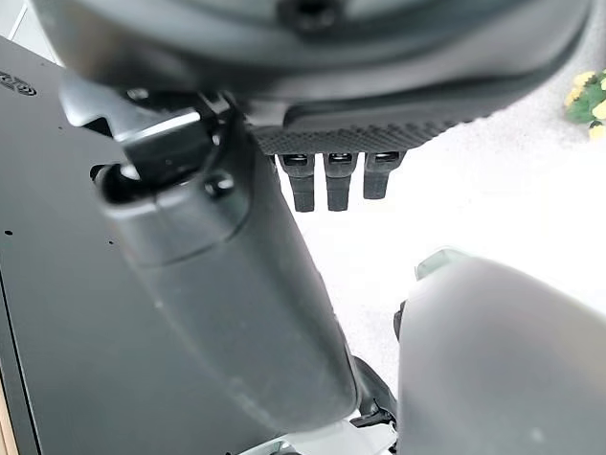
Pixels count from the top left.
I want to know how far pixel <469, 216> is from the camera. 47.2cm, roughly.
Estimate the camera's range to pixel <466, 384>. Estimated at 10.0cm.
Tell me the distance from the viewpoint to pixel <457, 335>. 11.7cm.
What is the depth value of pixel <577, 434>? Its depth is about 10.1cm.
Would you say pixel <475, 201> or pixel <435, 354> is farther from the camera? Pixel <475, 201> lies farther out.
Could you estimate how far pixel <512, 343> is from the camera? It's roughly 11.1cm from the lens.
